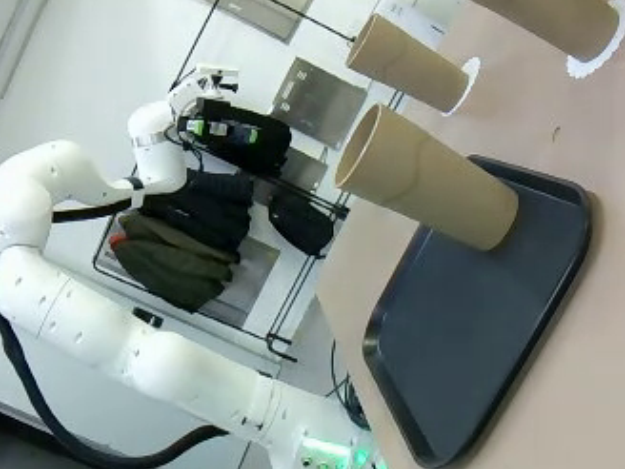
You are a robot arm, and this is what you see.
What distance separates pixel column 342, row 77 from the camera? Answer: About 4.33 m.
Could you estimate how far pixel column 401, row 452 is from the camera? Answer: About 0.61 m.
Along the viewing direction, how far away is pixel column 507, row 243? Answer: About 0.61 m.
If you stretched a string from pixel column 599, row 124 straight to pixel column 65, row 67, how long would it be? Answer: About 4.08 m.
What's the depth to pixel column 328, row 159? Answer: About 4.42 m.
which of pixel column 353, row 115 and pixel column 599, row 124 does the camera see from farther away Answer: Pixel column 353, row 115.
I'd like the distance from the camera to pixel column 65, row 67. Answer: About 4.09 m.
What is the distance between pixel column 401, row 452 and pixel column 353, row 115, measured point to point? Answer: About 3.91 m.
